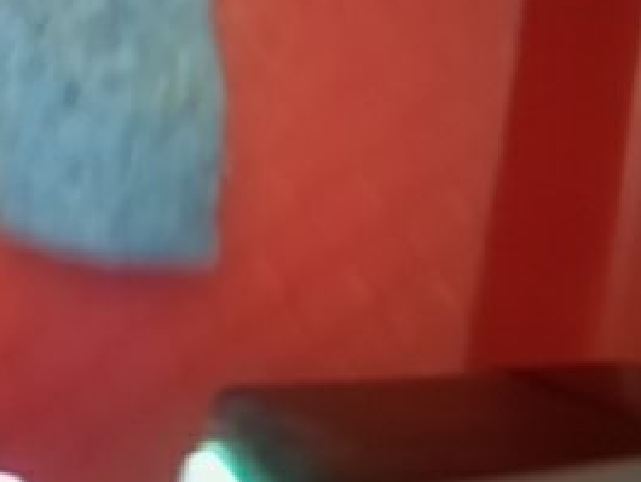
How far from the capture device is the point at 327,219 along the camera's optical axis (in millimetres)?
102

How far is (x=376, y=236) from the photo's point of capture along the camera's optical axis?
0.105 metres

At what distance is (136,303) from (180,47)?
1.39 inches

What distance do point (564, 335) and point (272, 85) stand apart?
4.5 centimetres

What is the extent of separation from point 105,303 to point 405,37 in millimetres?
49

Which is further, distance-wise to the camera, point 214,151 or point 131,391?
point 131,391

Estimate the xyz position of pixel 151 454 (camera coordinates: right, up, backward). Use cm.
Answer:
(-2.1, -2.7, -10.0)

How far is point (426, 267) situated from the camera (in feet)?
0.352

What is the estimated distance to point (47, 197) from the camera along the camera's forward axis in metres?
0.073

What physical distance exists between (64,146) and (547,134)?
59 millimetres

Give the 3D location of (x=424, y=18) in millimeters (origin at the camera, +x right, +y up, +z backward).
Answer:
(13, 27, -103)

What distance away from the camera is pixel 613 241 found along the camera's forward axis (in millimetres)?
97

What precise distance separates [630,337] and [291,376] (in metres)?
0.038

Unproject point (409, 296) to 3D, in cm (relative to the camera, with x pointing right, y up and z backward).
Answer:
(1.1, -0.7, -10.7)

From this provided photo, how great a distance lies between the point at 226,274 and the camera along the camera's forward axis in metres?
0.099

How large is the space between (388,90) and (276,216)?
2.1 cm

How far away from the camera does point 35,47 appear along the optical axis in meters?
0.071

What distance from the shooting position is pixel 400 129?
0.104 meters

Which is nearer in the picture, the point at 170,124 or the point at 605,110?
the point at 170,124

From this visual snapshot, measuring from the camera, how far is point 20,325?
0.093 metres
